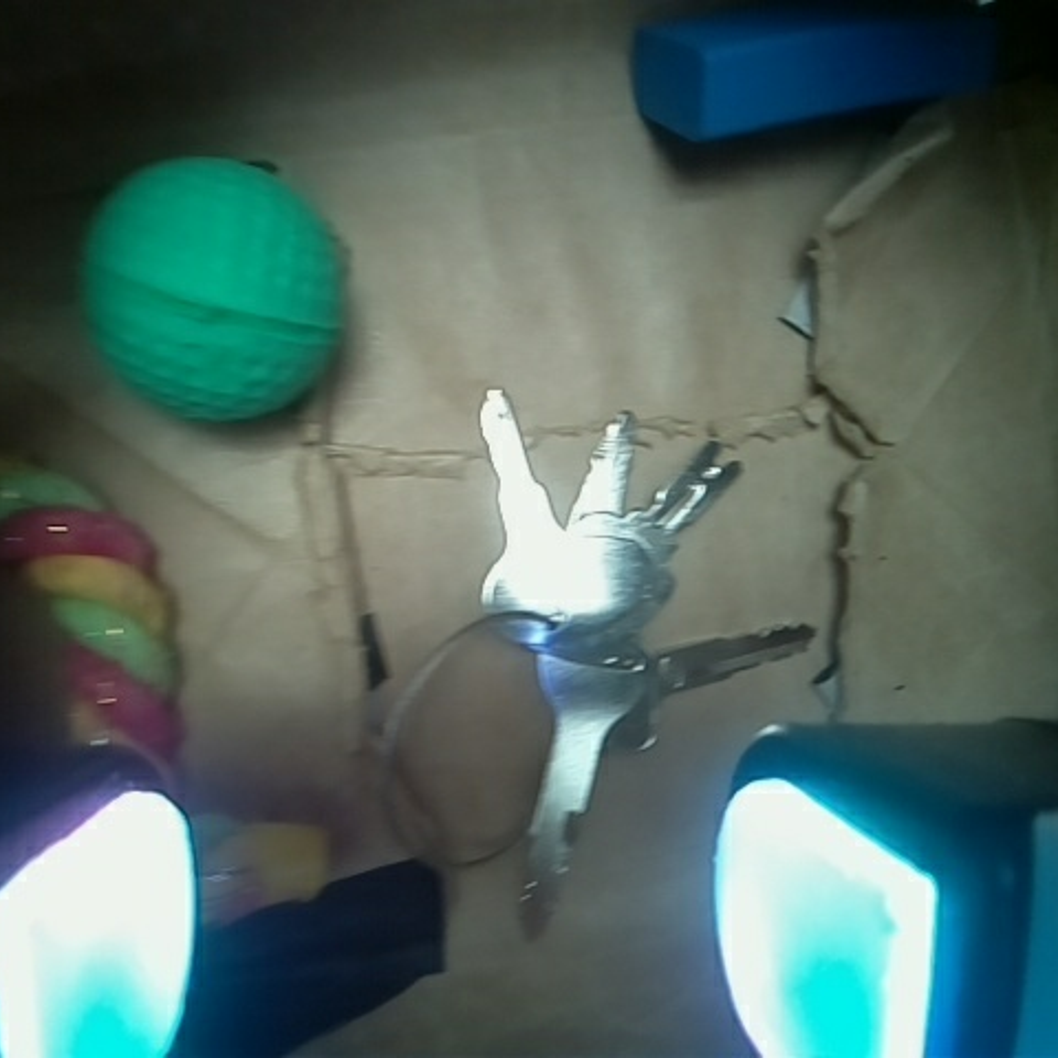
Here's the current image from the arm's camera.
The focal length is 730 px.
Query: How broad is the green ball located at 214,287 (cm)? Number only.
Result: 3.8
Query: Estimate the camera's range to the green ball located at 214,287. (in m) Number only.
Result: 0.098
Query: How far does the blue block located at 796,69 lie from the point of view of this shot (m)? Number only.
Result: 0.116
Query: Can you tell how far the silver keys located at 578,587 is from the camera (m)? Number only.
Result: 0.142
